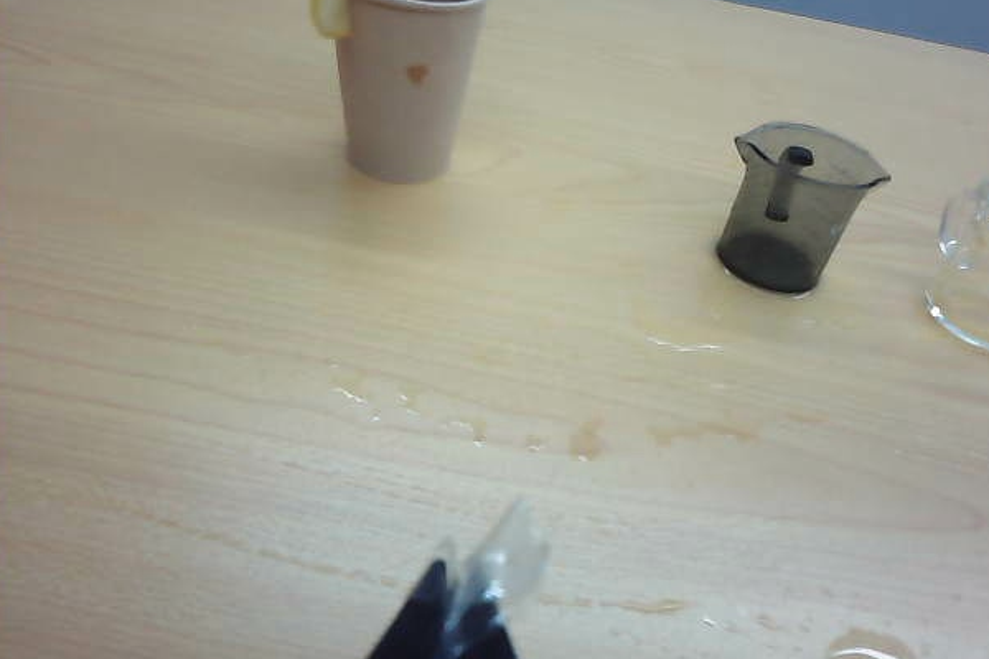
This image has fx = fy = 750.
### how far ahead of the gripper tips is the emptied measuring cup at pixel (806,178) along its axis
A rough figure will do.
Something like 236 mm.

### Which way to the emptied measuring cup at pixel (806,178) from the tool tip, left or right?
right

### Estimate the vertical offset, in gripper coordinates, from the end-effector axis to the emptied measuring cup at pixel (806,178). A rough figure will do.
Move the gripper 32 mm down.

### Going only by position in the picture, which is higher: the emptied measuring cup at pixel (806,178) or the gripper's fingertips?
In the picture, the emptied measuring cup at pixel (806,178) appears higher than the gripper's fingertips.

